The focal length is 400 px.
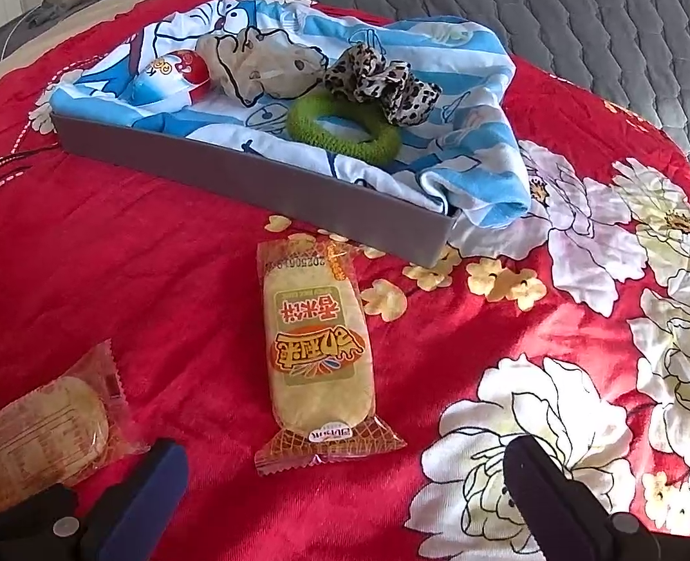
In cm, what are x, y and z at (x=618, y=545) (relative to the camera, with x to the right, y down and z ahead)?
(5.5, 5.0, 5.1)

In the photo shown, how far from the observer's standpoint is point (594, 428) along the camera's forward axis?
0.146 metres

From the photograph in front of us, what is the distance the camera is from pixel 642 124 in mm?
355

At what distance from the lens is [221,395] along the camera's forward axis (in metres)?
0.151

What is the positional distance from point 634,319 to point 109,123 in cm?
34.6

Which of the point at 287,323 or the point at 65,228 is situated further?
the point at 65,228

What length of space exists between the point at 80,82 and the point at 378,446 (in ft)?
1.084

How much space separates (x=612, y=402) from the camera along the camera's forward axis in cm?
15.3

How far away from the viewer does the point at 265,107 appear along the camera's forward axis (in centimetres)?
27.1

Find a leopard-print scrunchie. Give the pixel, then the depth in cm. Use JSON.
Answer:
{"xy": [385, 81], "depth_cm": 20.0}

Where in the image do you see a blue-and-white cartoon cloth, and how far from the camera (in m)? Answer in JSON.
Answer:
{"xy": [288, 19], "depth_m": 0.326}

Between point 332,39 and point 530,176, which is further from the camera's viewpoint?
point 332,39

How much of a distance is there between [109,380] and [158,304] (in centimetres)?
4.6

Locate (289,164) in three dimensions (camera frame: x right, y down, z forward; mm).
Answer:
(-27, -57, 187)

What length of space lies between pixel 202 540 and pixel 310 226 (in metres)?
0.162

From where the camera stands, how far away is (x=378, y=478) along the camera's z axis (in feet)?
0.431

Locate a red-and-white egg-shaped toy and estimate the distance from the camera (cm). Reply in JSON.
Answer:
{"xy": [176, 75], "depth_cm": 23.9}

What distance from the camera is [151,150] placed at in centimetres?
21.2

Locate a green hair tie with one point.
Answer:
[343,126]

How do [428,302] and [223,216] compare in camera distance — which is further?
[223,216]

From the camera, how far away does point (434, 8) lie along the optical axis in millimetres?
457
